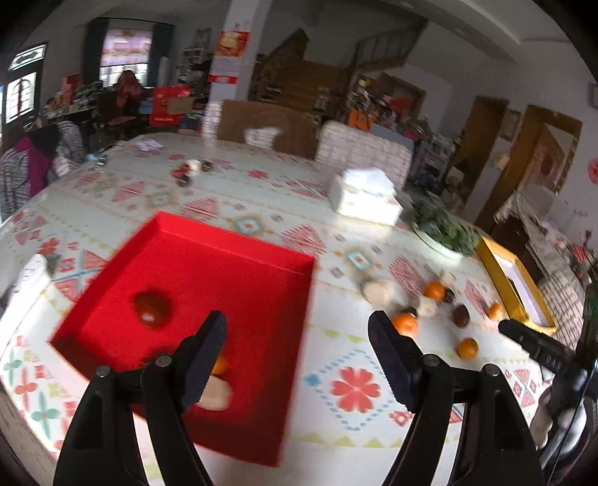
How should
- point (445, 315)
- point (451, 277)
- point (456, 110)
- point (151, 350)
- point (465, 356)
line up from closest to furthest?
point (151, 350) → point (465, 356) → point (445, 315) → point (451, 277) → point (456, 110)

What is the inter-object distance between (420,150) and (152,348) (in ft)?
14.18

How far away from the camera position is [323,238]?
0.39 m

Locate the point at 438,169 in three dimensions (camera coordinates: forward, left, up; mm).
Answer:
(3310, -2469, 1452)

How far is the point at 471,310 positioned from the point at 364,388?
288 millimetres

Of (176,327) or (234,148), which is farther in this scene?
(234,148)

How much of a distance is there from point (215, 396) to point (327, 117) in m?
3.59

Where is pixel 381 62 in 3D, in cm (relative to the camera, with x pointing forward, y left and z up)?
(315.7, -163.9, 372.5)

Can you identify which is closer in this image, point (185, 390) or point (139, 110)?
point (185, 390)

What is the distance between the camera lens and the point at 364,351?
0.24 meters

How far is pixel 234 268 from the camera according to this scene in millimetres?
283

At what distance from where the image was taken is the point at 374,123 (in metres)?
2.48

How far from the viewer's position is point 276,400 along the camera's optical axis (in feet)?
0.57

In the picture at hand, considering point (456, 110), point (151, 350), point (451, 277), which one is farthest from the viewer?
point (456, 110)

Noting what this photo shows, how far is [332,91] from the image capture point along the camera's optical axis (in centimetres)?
311.7

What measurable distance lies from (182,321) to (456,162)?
4.29 metres

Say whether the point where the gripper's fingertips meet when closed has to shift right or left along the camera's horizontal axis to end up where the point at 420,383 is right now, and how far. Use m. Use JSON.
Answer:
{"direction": "right", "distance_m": 0.042}

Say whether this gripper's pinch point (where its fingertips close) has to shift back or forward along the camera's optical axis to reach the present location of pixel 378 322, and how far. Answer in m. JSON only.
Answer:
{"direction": "back", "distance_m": 0.038}

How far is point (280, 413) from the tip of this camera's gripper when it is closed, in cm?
11.5

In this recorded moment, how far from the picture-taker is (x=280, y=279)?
0.29m

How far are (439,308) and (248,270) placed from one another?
0.30 metres

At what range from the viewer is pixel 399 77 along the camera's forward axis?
3221 mm

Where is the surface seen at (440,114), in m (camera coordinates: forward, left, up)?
(3.396, -2.909, 2.797)

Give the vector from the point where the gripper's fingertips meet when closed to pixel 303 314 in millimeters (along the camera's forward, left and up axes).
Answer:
(126, -6, -36)

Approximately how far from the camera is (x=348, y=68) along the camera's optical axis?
9.859 ft

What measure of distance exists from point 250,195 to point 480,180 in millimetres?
3388

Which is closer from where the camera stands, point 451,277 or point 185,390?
point 185,390
